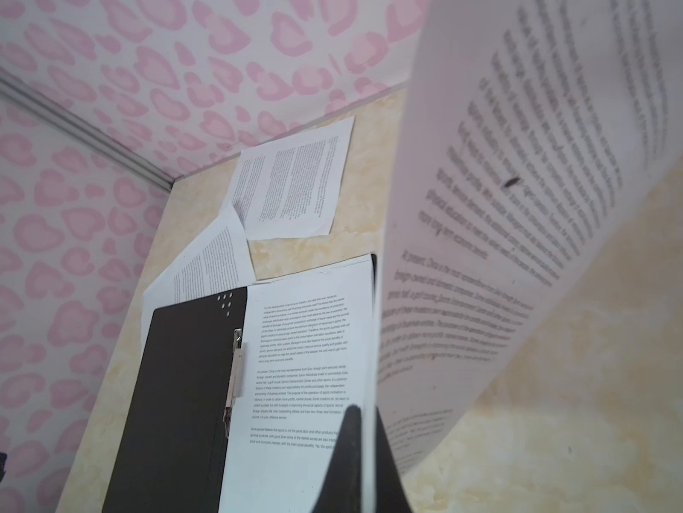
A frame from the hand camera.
The open folder seen at (x=183, y=377) appears at a camera distance of 480 millimetres.
Taking the point at (x=652, y=383) as the reference, the point at (x=162, y=103) is farther away by 402 millimetres.
The camera is separated from the point at (x=204, y=181) by 695 millimetres.
The camera sees the point at (x=83, y=413) at a depth of 650 millimetres.
As the crow flies, the open folder seen at (x=183, y=377) to the point at (x=83, y=413) is 366 millimetres.
The nearer to the camera, of the point at (x=128, y=169) and the point at (x=141, y=471), is the point at (x=141, y=471).
The estimated depth of the point at (x=155, y=308) from the camera is 604 millimetres.
Going straight from the point at (x=204, y=181) to the point at (x=652, y=383) covers 784 millimetres.
